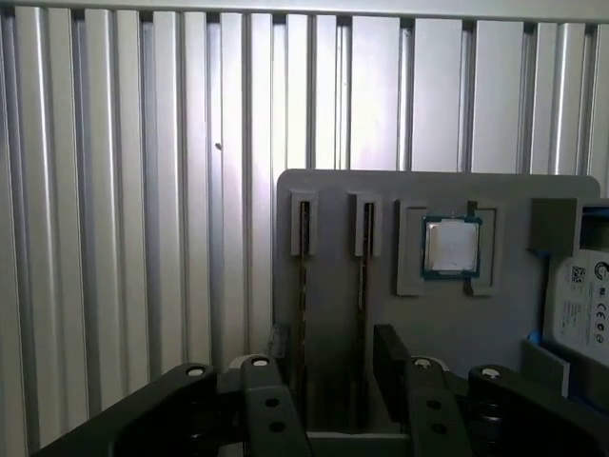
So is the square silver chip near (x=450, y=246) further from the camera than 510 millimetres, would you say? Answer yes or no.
no
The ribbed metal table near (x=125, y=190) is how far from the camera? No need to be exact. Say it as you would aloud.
two hundred thirty-two millimetres
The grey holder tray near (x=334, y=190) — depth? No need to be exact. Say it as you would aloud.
two hundred twenty-seven millimetres
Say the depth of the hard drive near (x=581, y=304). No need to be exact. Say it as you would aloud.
two hundred eight millimetres
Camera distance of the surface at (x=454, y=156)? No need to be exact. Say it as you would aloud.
two hundred thirty-seven millimetres
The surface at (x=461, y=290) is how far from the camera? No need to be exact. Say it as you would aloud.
two hundred thirty-eight millimetres
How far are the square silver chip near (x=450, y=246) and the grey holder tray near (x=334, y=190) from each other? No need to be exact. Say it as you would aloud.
seventy-seven millimetres
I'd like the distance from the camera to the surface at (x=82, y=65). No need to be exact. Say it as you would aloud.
two hundred twenty-five millimetres
